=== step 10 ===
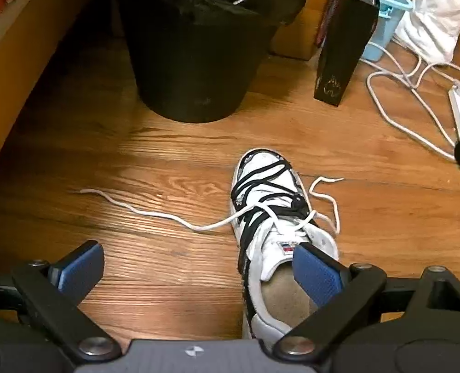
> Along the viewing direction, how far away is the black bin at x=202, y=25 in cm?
35.3
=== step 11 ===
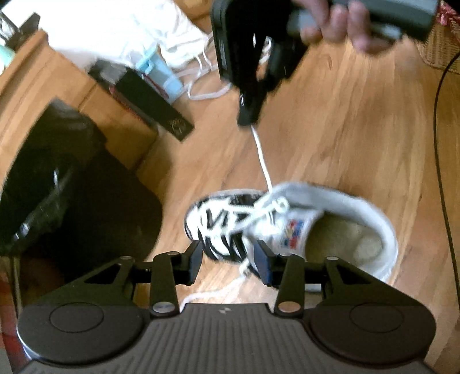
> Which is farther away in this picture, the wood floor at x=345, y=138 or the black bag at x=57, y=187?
wood floor
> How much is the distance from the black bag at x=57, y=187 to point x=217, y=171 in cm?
27.1
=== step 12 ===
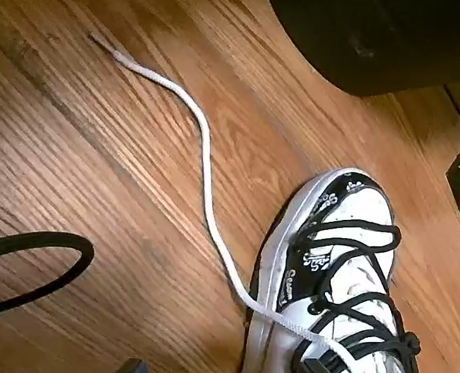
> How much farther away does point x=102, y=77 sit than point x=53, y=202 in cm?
3.4
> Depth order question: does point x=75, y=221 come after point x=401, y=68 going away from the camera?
Nope.
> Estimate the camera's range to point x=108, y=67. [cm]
26.1
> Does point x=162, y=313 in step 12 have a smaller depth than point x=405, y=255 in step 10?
Yep.
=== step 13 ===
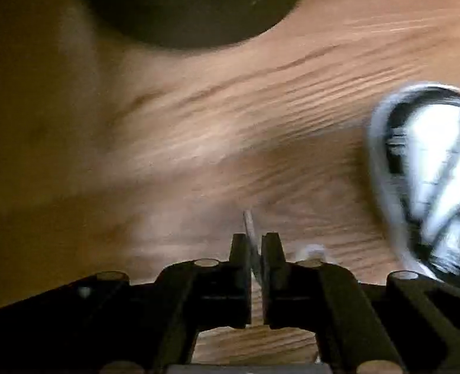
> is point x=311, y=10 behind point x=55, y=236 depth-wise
Yep.
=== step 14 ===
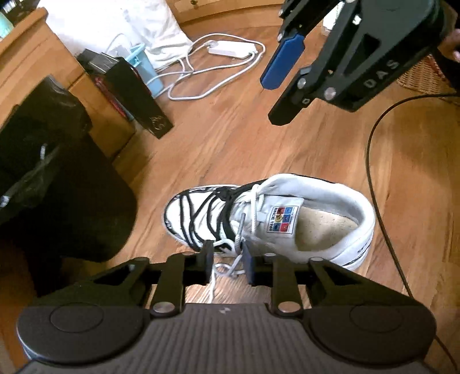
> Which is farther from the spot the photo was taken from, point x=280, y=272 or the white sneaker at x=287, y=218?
white sneaker at x=287, y=218
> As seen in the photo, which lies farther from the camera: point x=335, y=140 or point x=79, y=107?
point x=335, y=140
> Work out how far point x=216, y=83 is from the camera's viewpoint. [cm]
54.2
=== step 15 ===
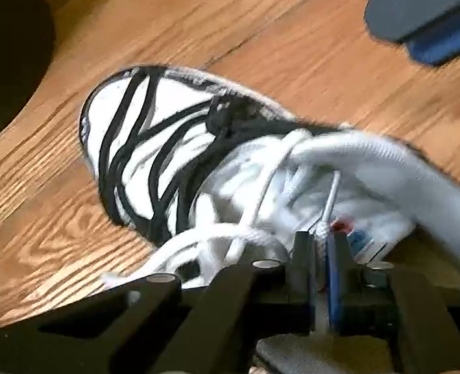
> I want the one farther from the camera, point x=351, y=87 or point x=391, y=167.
point x=351, y=87
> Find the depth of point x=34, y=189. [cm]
32.2
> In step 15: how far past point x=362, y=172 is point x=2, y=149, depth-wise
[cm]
18.9
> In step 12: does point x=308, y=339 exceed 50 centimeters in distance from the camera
Nope.
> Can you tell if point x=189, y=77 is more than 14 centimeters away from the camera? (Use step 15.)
Yep.
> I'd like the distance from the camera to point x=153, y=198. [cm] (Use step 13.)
27.4
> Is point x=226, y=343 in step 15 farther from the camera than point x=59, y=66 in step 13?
Nope.
